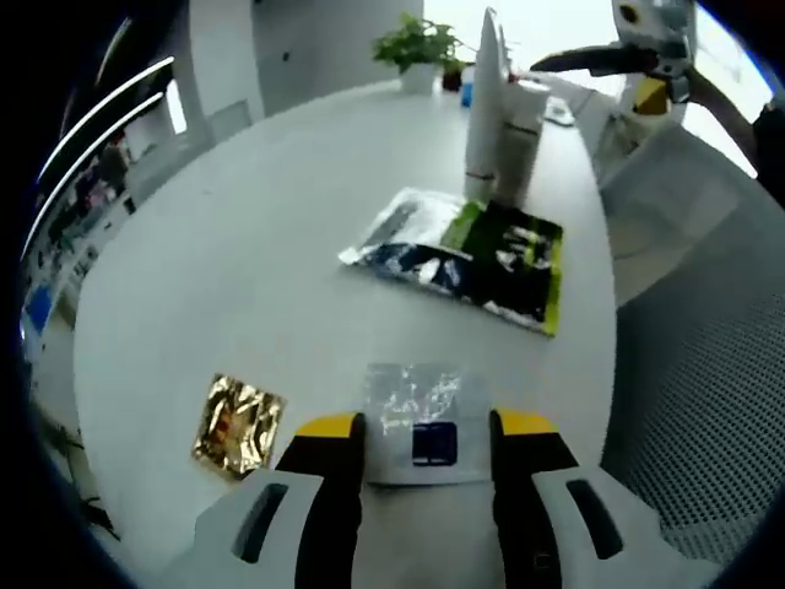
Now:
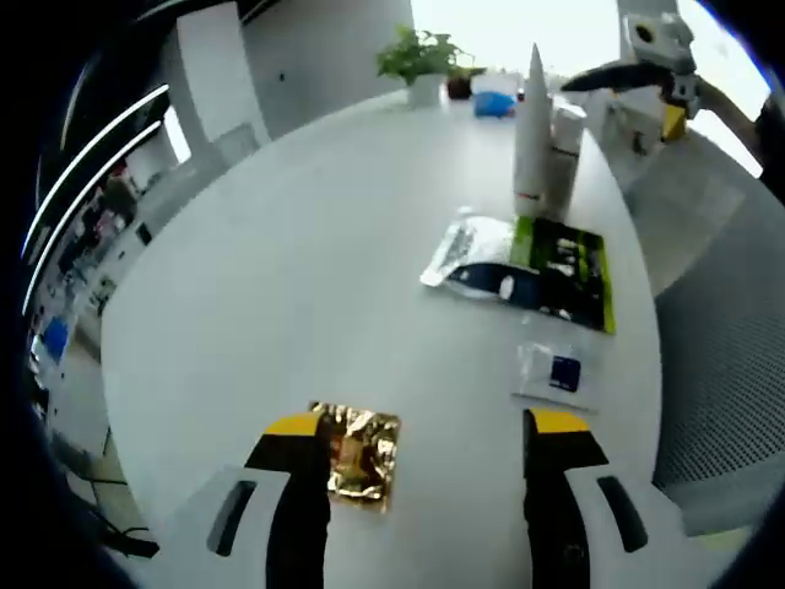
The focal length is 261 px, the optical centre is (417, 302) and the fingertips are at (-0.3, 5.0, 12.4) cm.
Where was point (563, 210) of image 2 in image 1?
[519, 195]
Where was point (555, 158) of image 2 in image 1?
[509, 135]
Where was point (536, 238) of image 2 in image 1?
[479, 222]
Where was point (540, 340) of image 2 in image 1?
[455, 334]
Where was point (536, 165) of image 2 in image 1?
[487, 140]
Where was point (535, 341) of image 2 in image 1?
[449, 335]
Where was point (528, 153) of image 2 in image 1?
[478, 127]
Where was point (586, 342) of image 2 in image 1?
[516, 342]
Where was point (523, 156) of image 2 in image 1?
[473, 130]
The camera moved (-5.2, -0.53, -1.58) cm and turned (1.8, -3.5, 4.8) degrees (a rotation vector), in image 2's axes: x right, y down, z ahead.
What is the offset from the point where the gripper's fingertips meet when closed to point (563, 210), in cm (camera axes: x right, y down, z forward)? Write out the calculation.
Match in image 1: (519, 195)
Lens distortion: too large to triangulate
Estimated depth ≈ 22.7 cm
Right of the camera ≈ 15.1 cm
Down from the camera ≈ -9.5 cm
From the fingertips = (right, down, depth) - fingertips = (15.1, -9.5, 22.7) - (-0.3, 5.0, 12.4) = (15.4, -14.5, 10.3) cm
Between the fingers? no
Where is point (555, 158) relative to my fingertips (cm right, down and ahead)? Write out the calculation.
Match in image 1: (509, 135)
Lens distortion: too large to triangulate
Estimated depth ≈ 18.6 cm
Right of the camera ≈ 12.4 cm
Down from the camera ≈ -13.0 cm
From the fingertips = (right, down, depth) - fingertips = (12.4, -13.0, 18.6) - (-0.3, 5.0, 12.4) = (12.7, -18.0, 6.2) cm
Between the fingers? no
